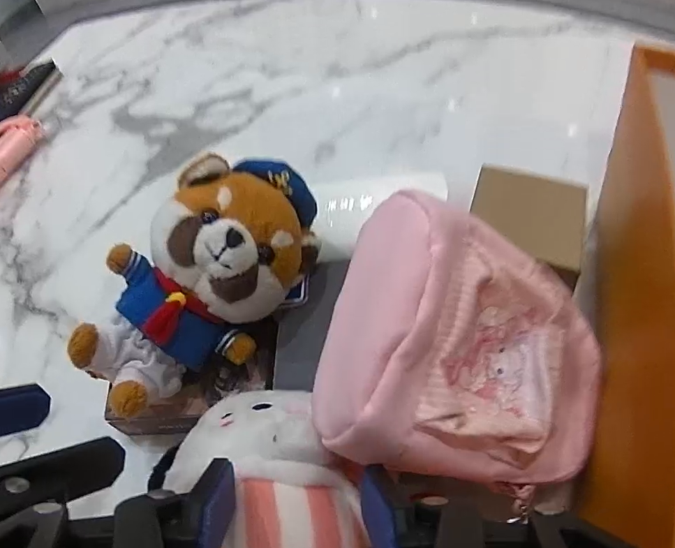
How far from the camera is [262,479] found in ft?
0.44

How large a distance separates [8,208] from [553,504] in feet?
1.55

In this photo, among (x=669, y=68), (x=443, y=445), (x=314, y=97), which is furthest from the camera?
(x=314, y=97)

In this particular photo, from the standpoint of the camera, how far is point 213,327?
223mm

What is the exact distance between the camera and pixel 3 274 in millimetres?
354

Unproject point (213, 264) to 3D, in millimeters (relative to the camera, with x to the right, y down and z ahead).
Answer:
(-50, -4, 207)

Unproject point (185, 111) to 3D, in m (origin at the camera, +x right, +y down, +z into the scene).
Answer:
(-0.129, -0.145, 0.427)

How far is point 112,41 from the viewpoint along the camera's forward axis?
0.57 metres

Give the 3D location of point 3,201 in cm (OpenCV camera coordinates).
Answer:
(-31.0, -7.9, 41.5)

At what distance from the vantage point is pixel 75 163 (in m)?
0.42

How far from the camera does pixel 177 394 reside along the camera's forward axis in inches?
8.92

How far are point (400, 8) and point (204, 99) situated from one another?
21.8cm

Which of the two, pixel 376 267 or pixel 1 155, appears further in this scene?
pixel 1 155

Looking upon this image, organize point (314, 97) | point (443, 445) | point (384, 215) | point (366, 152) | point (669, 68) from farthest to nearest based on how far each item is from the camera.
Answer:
point (314, 97), point (366, 152), point (669, 68), point (384, 215), point (443, 445)

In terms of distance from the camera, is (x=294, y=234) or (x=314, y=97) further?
(x=314, y=97)

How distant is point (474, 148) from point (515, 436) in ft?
0.76

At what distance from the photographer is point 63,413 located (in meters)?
0.27

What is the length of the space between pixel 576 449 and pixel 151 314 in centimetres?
17.7

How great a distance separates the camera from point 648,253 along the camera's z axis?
0.542ft

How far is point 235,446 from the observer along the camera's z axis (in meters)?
0.15

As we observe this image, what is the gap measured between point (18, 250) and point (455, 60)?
0.39m

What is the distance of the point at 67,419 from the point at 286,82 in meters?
0.32
